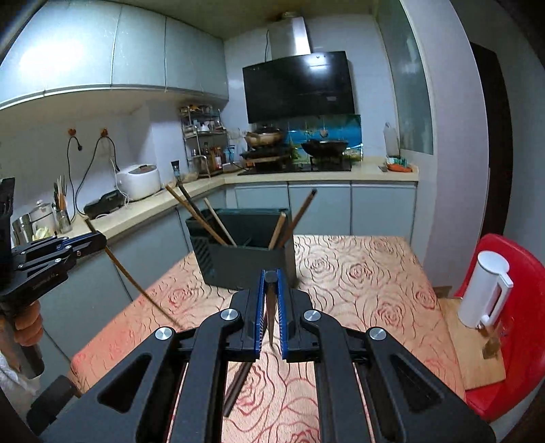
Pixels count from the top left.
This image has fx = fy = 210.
Q: With point x=134, y=76 as zero, what's the depth of point x=382, y=107, in m?
A: 0.50 meters.
Q: does the camera sit more than 0.8 meters from point x=138, y=135
Write 1 for yes and 0 for no.
A: 1
Q: which is deeper point x=316, y=59 or point x=202, y=123
A: Point x=202, y=123.
Q: Point x=326, y=323 or point x=229, y=175, farther from camera?
A: Point x=229, y=175.
